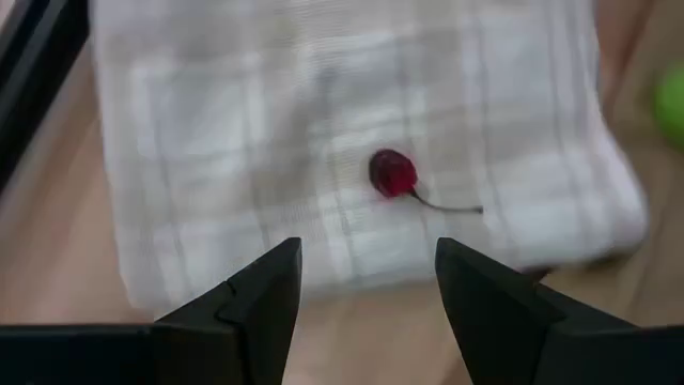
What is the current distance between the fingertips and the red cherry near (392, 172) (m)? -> I estimate 0.056 metres.
